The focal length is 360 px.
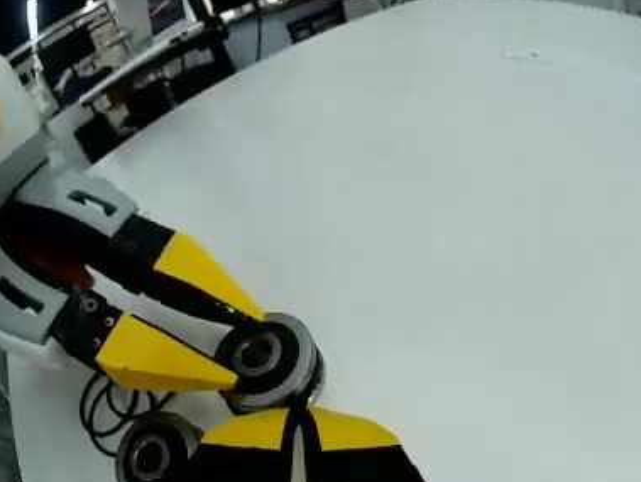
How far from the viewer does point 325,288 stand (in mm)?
170

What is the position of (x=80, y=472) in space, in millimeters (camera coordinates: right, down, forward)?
(-115, 116, 118)

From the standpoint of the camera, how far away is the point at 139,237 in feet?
0.417

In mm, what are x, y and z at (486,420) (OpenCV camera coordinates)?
(58, 62, 103)

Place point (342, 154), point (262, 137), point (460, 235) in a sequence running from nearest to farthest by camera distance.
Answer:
point (460, 235)
point (342, 154)
point (262, 137)

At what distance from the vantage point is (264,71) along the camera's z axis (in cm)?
53.3

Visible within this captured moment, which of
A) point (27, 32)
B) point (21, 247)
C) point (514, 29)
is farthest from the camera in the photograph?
point (27, 32)

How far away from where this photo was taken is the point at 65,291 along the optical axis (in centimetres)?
10.5

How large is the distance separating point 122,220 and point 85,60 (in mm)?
3520

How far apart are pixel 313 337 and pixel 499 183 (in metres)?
0.136

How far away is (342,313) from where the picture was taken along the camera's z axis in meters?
0.156

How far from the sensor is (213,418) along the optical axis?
0.131m

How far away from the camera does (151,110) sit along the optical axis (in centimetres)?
264.0

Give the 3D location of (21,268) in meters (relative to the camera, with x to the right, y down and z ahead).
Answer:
(-0.115, 0.011, 0.102)

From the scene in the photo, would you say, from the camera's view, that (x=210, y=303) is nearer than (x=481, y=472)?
No

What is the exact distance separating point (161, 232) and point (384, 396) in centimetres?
10.6

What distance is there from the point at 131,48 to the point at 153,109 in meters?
1.259

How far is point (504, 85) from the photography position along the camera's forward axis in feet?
0.924

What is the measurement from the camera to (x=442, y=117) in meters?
0.262

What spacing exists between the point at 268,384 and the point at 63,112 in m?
3.399

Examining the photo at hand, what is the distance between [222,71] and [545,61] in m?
0.623

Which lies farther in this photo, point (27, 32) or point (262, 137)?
point (27, 32)

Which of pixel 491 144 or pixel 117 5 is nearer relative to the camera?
pixel 491 144
